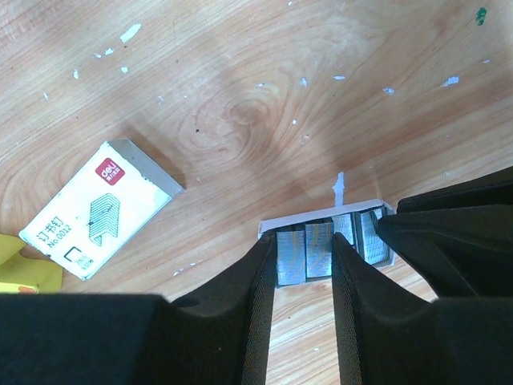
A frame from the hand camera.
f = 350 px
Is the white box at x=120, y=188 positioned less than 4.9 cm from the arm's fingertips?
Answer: No
